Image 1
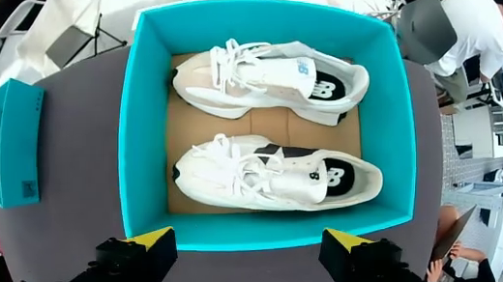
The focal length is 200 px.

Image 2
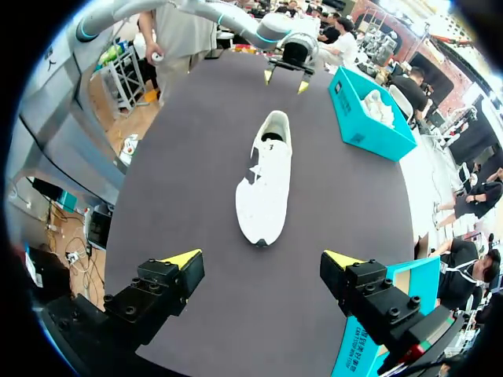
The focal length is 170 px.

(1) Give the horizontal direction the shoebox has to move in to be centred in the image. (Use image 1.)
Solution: right
